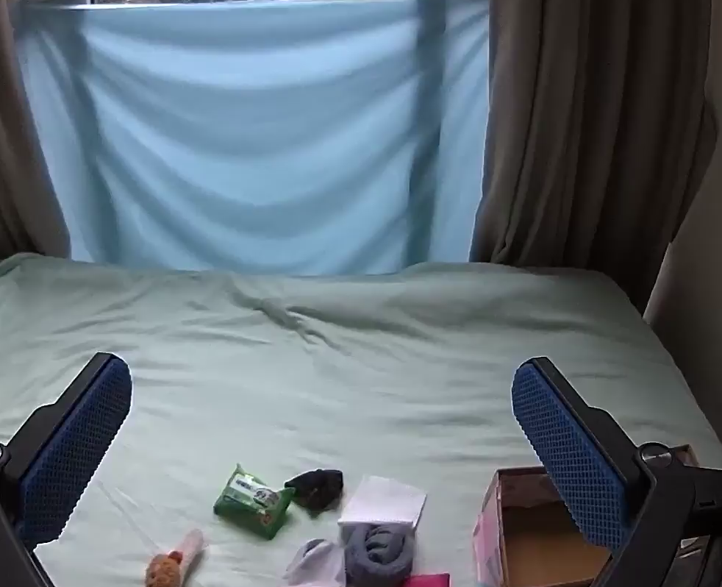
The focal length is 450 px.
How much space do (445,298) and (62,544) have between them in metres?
0.795

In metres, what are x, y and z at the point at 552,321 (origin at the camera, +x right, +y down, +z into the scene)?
(0.386, 0.063, 0.862)

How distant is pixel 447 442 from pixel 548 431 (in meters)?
0.606

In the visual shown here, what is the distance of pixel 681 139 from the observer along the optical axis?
80.4 cm

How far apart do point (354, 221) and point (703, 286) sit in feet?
2.932

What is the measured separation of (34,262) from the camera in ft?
3.108

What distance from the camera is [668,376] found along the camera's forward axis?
28.85 inches

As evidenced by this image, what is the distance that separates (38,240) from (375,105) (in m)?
0.961

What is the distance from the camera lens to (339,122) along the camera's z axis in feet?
3.349

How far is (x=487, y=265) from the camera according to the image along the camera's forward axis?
986mm

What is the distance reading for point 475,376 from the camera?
2.544 ft

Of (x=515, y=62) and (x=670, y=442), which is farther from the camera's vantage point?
(x=515, y=62)

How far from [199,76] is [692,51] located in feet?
3.799

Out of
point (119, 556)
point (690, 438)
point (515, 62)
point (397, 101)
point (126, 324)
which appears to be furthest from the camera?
point (397, 101)

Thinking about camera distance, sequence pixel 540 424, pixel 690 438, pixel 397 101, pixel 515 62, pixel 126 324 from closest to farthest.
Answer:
pixel 540 424 → pixel 690 438 → pixel 515 62 → pixel 126 324 → pixel 397 101

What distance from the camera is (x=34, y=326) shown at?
0.803m

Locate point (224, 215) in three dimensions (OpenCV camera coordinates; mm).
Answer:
(-358, -202, 1146)

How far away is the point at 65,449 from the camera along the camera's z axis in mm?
79

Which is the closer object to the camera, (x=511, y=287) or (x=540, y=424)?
(x=540, y=424)

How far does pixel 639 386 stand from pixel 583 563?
1.230 ft

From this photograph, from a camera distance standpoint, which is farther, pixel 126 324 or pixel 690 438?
pixel 126 324

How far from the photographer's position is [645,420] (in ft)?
2.187

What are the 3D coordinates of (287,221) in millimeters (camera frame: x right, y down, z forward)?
(-190, -188, 1163)
